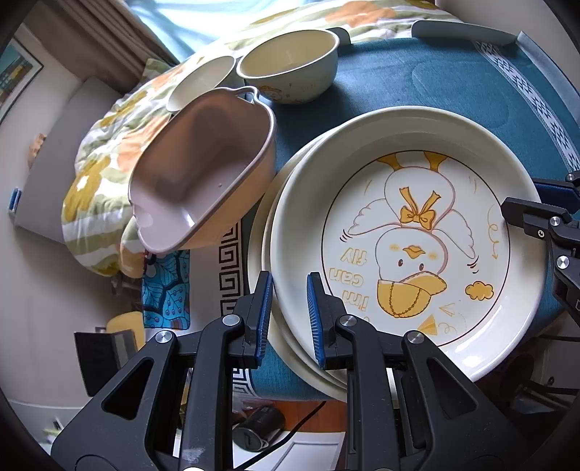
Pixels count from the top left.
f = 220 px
Depth reading at the duck plate at pixel 405,232?

13.7 cm

Which object, the spot at pixel 300,412 or the spot at pixel 340,81, has more distance to the camera?

The spot at pixel 300,412

If I'm looking through this camera, how far away is the spot at pixel 346,120?

19.6 cm

Tell me if the spot at pixel 113,161 is beyond 40 cm from the camera. Reply YES or NO.

YES

distance camera the spot at pixel 319,95

21.1 cm

Which is closest to the camera between the spot at pixel 180,142 and the spot at pixel 146,88?

The spot at pixel 180,142

